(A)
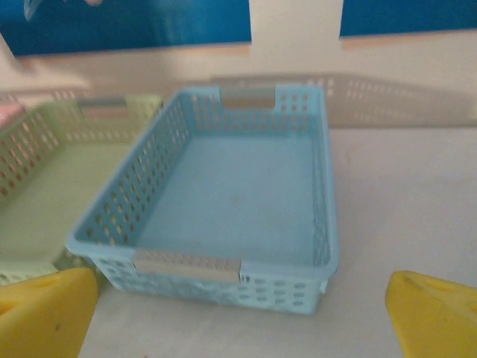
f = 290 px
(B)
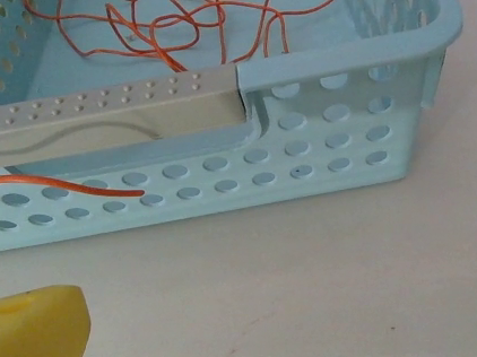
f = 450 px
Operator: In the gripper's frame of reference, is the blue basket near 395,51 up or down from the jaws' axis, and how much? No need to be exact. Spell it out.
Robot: up four centimetres
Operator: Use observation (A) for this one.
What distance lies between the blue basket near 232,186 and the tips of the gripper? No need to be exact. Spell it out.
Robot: twenty-eight centimetres
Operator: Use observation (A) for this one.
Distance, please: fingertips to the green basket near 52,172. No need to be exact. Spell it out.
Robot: forty-five centimetres
